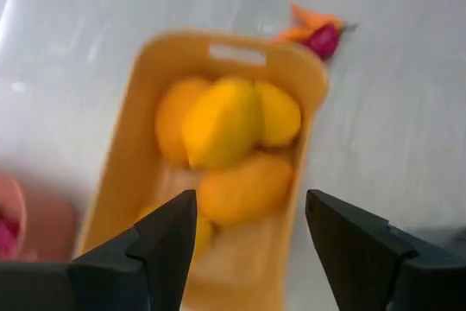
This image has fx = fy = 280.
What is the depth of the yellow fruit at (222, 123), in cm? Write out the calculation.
Physical span: about 6.2 cm
Endpoints: (218, 81), (226, 166)
Span in the image = sqrt((226 - 218)^2 + (166 - 81)^2) = 85 px
Distance from the camera = focal length * physical span / span in the image = 280 * 6.2 / 85 = 20.4 cm
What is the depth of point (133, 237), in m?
0.069
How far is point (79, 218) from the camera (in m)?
0.280
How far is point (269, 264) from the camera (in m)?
0.244
